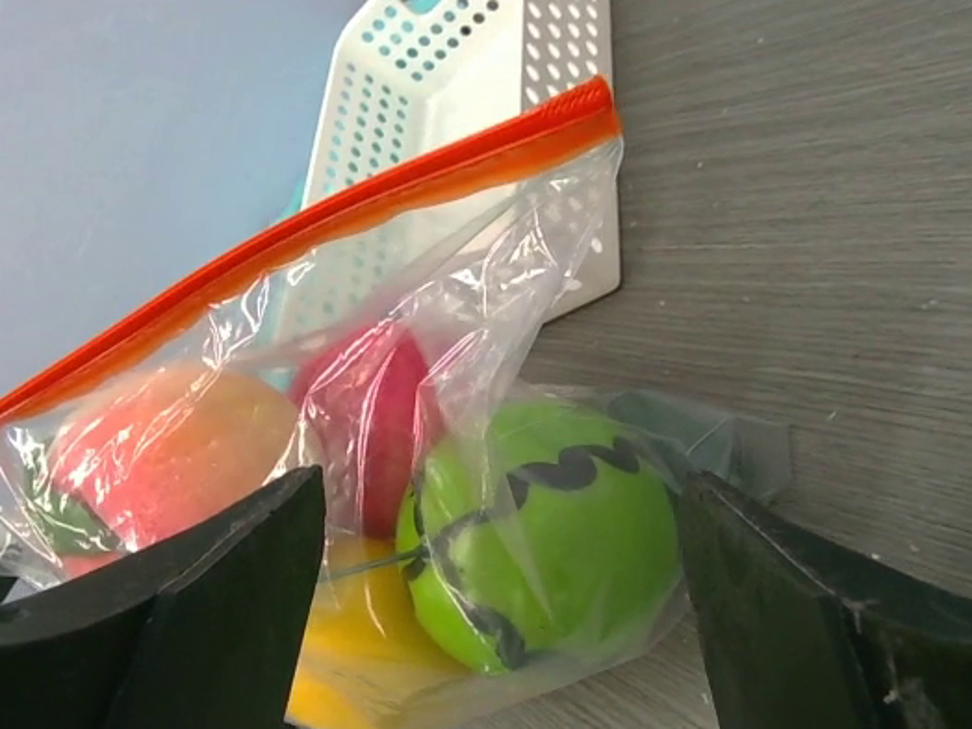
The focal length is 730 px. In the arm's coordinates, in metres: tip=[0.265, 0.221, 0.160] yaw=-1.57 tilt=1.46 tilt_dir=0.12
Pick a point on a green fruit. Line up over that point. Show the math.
Green fruit: pixel (542, 548)
Spot straight below the gripper: (837, 609)
Gap right in the picture ≈ -0.021 m
Gap up in the picture ≈ 0.000 m
Picture right, in the arm's axes = (cos(yaw), sin(yaw)) = (cos(-1.57), sin(-1.57)) = (0.001, -1.000)
Picture up, in the arm's axes = (-sin(yaw), cos(yaw)) = (1.000, 0.001)
Move = gap right * picture right + gap up * picture up = -0.021 * (0.001, -1.000) + 0.000 * (1.000, 0.001) = (0.000, 0.021) m
Target = tip + move = (0.265, 0.221) + (0.000, 0.021) = (0.265, 0.242) m
Distance to move = sqrt(0.000^2 + 0.021^2) = 0.021 m
Lined up to begin with (within 0.02 m)? 0.021 >= 0.02, so no
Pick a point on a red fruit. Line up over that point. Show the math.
Red fruit: pixel (364, 394)
Spot straight below the gripper: (837, 609)
Gap right in the picture ≈ -0.042 m
Gap up in the picture ≈ 0.037 m
Picture right, in the arm's axes = (cos(yaw), sin(yaw)) = (cos(-1.57), sin(-1.57)) = (0.001, -1.000)
Picture up, in the arm's axes = (-sin(yaw), cos(yaw)) = (1.000, 0.001)
Move = gap right * picture right + gap up * picture up = -0.042 * (0.001, -1.000) + 0.037 * (1.000, 0.001) = (0.037, 0.042) m
Target = tip + move = (0.265, 0.221) + (0.037, 0.042) = (0.302, 0.263) m
Distance to move = sqrt(0.037^2 + 0.042^2) = 0.056 m
Lined up to begin with (within 0.02 m)? 0.056 >= 0.02, so no
